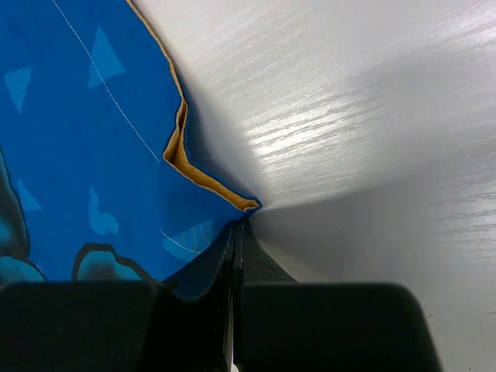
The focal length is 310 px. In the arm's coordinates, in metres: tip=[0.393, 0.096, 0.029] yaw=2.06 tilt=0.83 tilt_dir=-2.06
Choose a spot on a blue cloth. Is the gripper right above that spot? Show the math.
Blue cloth: pixel (95, 207)
Where the gripper would land: (242, 225)
Error right in the picture ≈ -0.113 m
Error up in the picture ≈ -0.003 m
Picture right, in the arm's axes = (cos(yaw), sin(yaw)) = (cos(2.06), sin(2.06)) = (-0.470, 0.883)
Picture up, in the arm's axes = (-sin(yaw), cos(yaw)) = (-0.883, -0.470)
Move = error right * picture right + error up * picture up = -0.113 * (-0.470, 0.883) + (-0.003) * (-0.883, -0.470) = (0.056, -0.098) m
New position = tip + move = (0.393, 0.096) + (0.056, -0.098) = (0.449, -0.002) m
Distance to move = sqrt(0.056^2 + (-0.098)^2) = 0.113 m
Lined up (within 0.02 m)? 0.113 >= 0.02, so no
